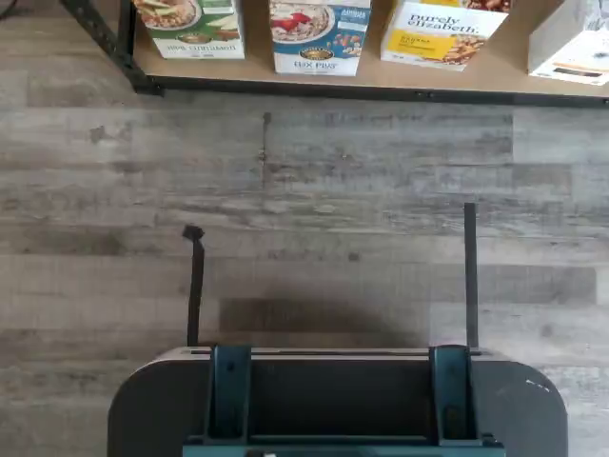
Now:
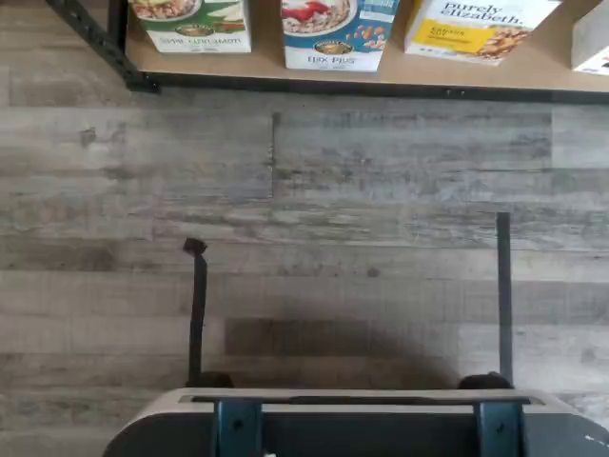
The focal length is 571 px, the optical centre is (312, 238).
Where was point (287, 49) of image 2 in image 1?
[276, 54]
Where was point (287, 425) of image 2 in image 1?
[273, 370]
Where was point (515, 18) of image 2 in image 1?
[471, 28]
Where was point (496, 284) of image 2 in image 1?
[463, 266]
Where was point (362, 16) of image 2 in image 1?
[339, 26]
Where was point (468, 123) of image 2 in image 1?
[438, 123]
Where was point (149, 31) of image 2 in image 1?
[155, 39]
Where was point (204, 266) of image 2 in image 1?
[201, 249]
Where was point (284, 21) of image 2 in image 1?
[273, 30]
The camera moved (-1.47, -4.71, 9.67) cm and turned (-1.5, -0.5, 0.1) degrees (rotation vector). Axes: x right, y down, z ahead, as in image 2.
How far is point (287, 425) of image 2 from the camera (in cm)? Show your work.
Same point in image 1: (273, 370)
Lens distortion: small
Without the rotation = (273, 370) rotated by (1.5, 0.5, -0.1) degrees = (278, 354)
Disparity in y = 354 - 425 = -71 px
Pixels from centre = 354 - 238 = 116 px
Depth = (focal length * move down - pixels from centre * move ahead) / disparity = (571 * (-4.71) - 116 * 9.67) / (-71) = (-2689.41 - 1121.72) / (-71) = -3811.13 / (-71) = 53.7 cm
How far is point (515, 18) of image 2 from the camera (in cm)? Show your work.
Same point in image 1: (471, 28)
Lens distortion: small
Without the rotation = (471, 28) rotated by (1.5, 0.5, -0.1) degrees = (478, 10)
Disparity in x = 478 - 515 = -37 px
Pixels from centre = 478 - 312 = 166 px
Depth = (focal length * move right - pixels from centre * move ahead) / disparity = (571 * (-1.47) - 166 * 9.67) / (-37) = (-839.37 - 1605.22) / (-37) = -2444.59 / (-37) = 66.1 cm
